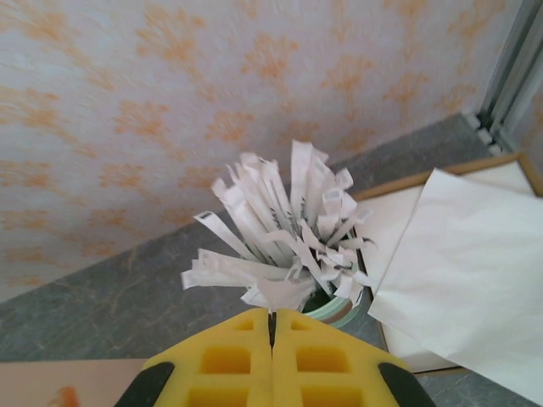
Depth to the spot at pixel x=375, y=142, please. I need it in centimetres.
Its depth is about 48.8 centimetres.

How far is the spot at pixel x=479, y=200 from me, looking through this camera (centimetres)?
Roughly 37.8 centimetres from the viewpoint.

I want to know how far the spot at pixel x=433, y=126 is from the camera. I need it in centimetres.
Roughly 48.3 centimetres.

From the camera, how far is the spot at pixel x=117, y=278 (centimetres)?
Looks like 53.1 centimetres.

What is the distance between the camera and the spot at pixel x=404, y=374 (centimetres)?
Around 5.9 centimetres.

